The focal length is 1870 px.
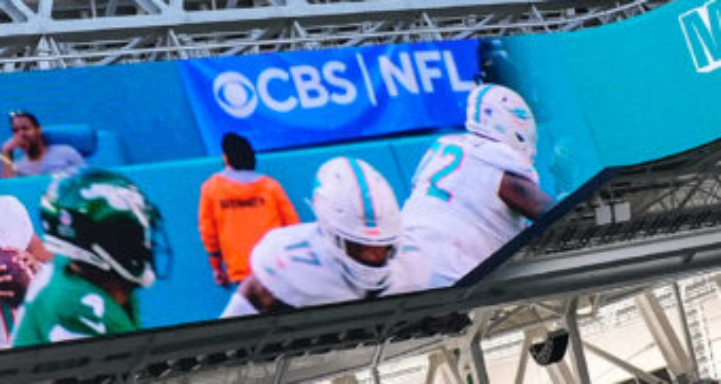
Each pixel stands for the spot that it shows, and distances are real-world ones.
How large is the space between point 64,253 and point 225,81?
3447 millimetres

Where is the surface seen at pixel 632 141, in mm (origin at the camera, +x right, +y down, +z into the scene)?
(3596, -673, 24596)

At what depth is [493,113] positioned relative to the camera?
25.2m

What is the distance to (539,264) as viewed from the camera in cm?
2502

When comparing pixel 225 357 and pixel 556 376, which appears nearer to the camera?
pixel 225 357

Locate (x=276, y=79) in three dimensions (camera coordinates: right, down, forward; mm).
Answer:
(-1100, -1481, 24818)

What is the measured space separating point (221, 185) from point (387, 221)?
7.05ft

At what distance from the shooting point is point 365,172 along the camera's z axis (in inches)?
956

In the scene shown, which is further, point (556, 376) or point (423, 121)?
point (556, 376)

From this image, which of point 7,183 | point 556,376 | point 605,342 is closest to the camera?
point 7,183

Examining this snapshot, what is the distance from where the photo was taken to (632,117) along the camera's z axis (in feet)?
81.3

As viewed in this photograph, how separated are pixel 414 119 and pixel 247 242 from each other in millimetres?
3293

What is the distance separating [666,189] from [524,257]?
250cm

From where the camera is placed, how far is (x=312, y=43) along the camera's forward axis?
86.6 ft

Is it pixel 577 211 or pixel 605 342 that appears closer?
pixel 577 211

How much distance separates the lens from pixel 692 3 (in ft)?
83.3

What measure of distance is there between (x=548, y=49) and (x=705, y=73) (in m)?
2.16

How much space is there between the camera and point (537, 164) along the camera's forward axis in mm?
24733

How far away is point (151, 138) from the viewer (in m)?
23.7

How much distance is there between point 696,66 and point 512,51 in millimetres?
2531

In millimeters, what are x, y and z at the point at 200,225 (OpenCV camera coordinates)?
(-1958, 416, 23142)

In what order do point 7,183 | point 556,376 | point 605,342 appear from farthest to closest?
point 605,342
point 556,376
point 7,183

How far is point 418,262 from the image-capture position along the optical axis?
23699 millimetres
